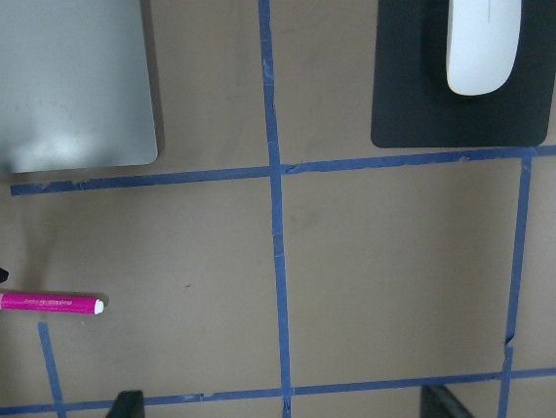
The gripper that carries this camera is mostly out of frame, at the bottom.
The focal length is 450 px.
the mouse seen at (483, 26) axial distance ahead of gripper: 23.6 centimeters.
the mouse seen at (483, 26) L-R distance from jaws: Right by 18.3 centimeters.
